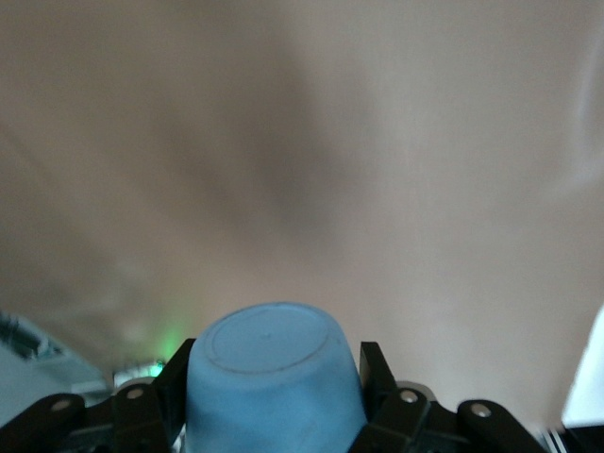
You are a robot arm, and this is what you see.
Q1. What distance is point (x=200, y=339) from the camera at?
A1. ~0.133 m

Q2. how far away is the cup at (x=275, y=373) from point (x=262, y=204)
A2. ~0.464 m

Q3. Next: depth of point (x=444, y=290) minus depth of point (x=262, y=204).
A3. ~0.134 m

